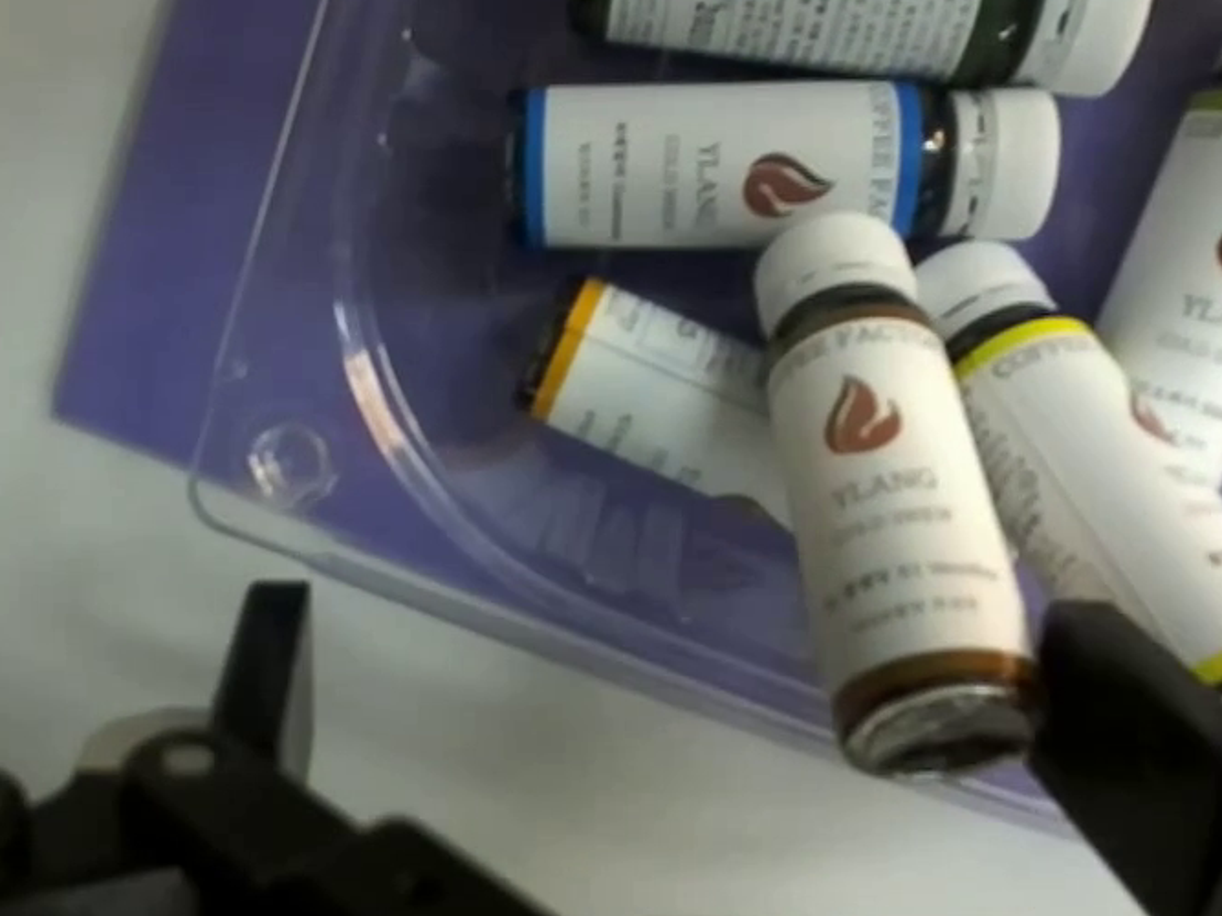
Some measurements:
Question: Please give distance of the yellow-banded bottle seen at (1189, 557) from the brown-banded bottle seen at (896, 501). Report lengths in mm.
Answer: My estimate is 35 millimeters.

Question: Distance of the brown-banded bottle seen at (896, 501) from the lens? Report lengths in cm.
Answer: 16.4 centimeters, roughly.

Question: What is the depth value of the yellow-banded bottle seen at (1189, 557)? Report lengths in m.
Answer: Roughly 0.161 meters from the viewpoint.

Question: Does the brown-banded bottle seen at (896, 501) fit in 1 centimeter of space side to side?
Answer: no

